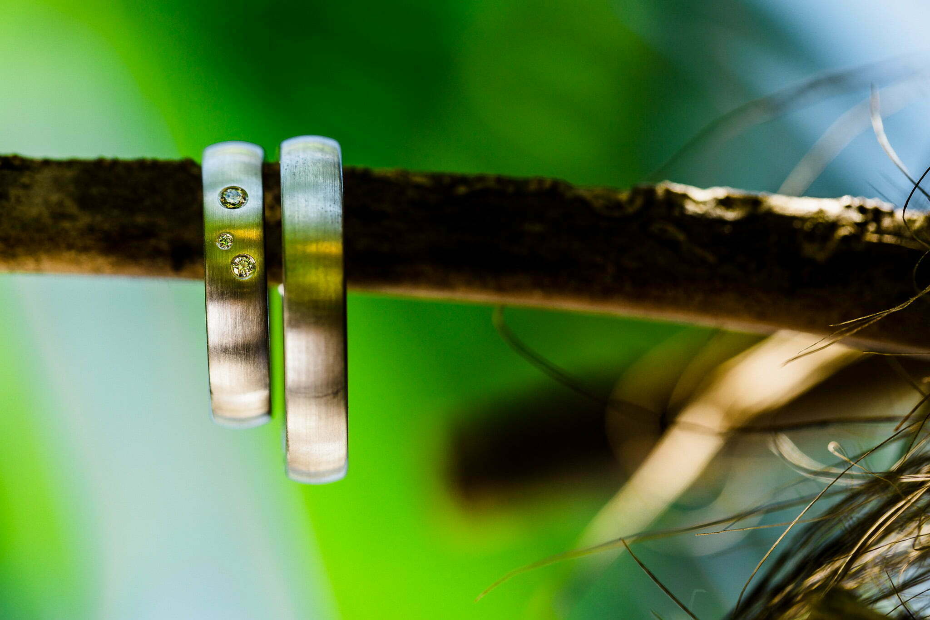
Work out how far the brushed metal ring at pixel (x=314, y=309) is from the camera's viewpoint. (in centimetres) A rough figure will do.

4

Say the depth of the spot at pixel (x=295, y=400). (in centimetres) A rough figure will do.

4

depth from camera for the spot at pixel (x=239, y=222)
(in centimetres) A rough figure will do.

4

